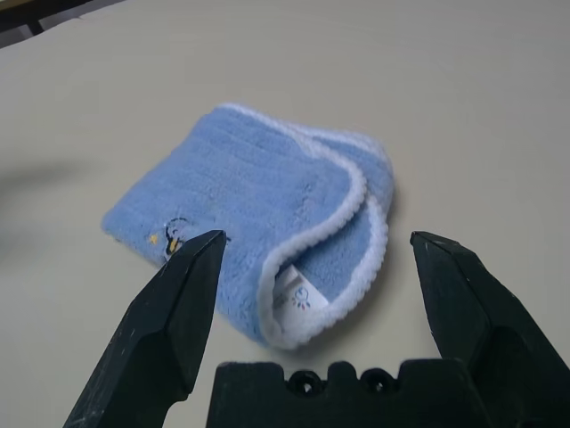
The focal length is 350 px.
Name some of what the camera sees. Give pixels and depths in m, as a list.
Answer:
- white tag [298, 299]: 0.165 m

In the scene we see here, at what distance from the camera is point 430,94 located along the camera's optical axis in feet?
1.088

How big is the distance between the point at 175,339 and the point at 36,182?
28.8 centimetres

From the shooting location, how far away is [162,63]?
0.457m

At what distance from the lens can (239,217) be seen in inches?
7.66

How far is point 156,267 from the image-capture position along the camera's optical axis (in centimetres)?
21.8

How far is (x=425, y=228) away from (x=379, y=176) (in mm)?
43

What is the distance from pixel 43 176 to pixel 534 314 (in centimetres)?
36.3

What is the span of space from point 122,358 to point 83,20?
798mm

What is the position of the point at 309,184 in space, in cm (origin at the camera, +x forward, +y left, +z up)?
(19.9, -1.6, 1.8)

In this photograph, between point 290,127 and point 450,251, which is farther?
point 290,127

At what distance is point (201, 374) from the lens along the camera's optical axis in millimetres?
172

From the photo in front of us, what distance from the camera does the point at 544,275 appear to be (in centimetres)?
18.7

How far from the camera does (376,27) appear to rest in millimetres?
476

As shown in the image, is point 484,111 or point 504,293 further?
point 484,111

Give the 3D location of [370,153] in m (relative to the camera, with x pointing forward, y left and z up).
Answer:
(0.217, -0.055, 0.038)

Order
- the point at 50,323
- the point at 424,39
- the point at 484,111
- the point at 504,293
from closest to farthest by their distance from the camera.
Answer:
the point at 504,293 < the point at 50,323 < the point at 484,111 < the point at 424,39

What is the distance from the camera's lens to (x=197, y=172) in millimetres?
217
